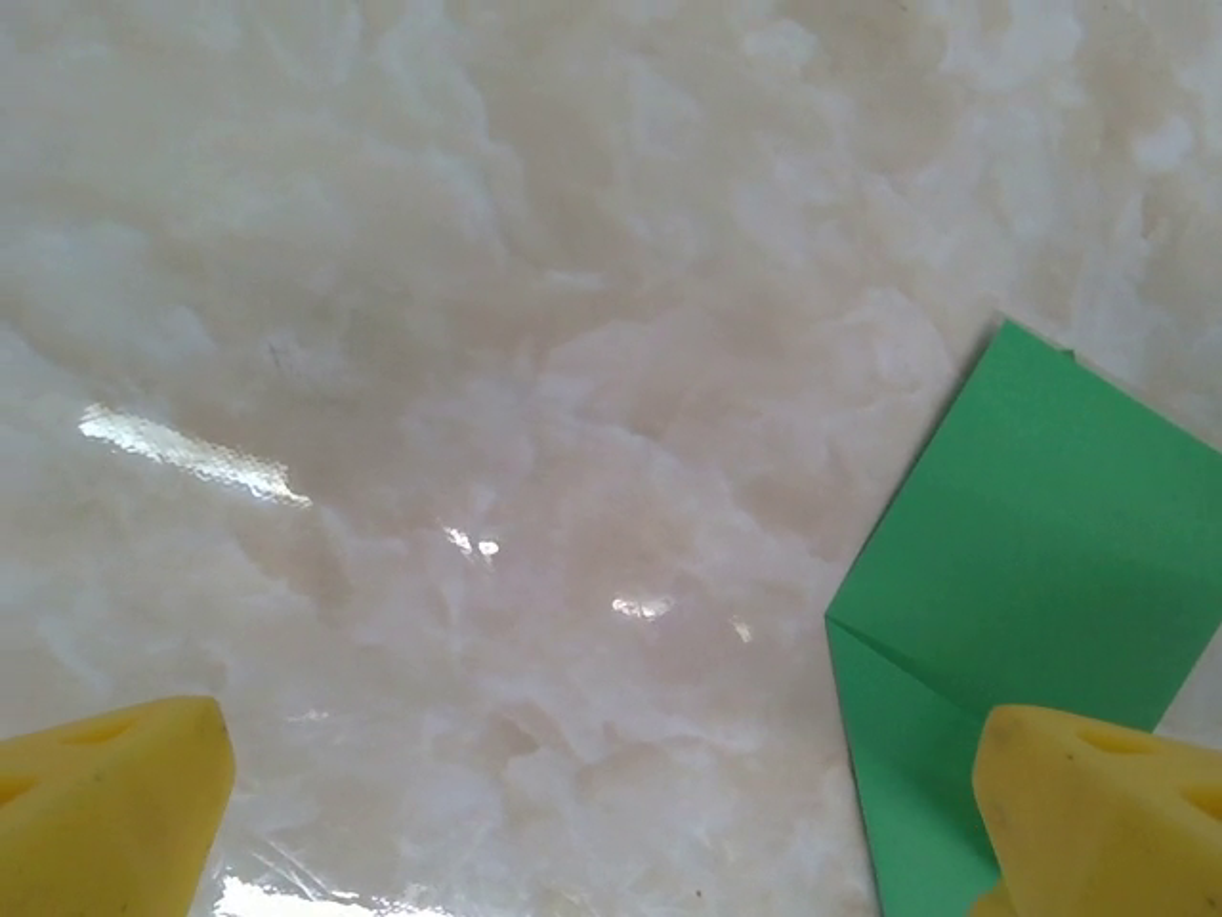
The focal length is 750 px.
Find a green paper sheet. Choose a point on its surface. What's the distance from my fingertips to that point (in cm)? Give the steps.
Where the fingertips would meet: at (605, 739), depth ≈ 9.4 cm
Green paper sheet: at (1041, 562), depth ≈ 21.7 cm
Ahead = object depth − fingertip depth = 21.7 − 9.4 = 12.3 cm
Right of the fingertips ≈ 12.8 cm
Down from the fingertips ≈ -0.6 cm
Total distance = √(ahead² + right² + down²) = √(12.3² + 12.8² + (-0.6)²) = 17.8 cm
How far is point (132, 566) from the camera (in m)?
0.151
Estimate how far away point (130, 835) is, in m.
0.076
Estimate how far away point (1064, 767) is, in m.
0.078
